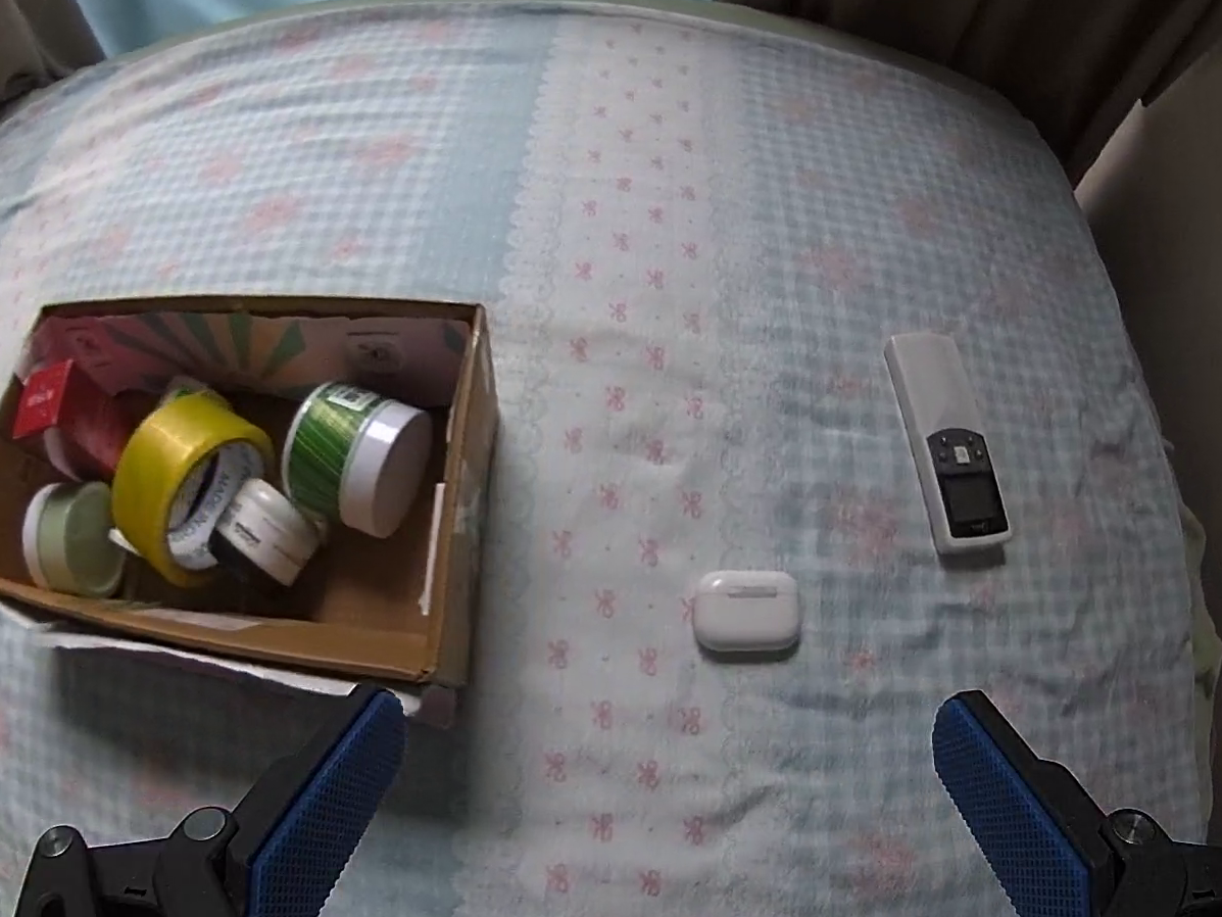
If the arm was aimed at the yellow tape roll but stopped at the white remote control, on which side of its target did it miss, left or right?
right

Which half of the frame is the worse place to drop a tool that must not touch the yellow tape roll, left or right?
left

